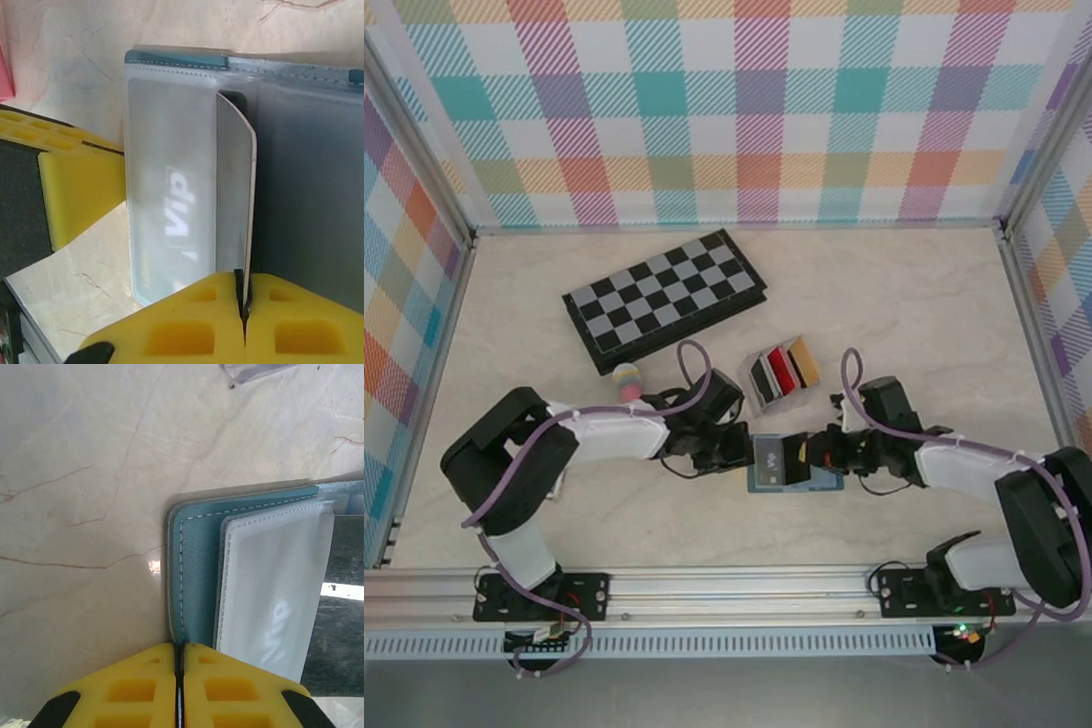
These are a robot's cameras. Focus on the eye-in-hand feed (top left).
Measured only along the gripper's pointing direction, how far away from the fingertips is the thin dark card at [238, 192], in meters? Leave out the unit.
0.025
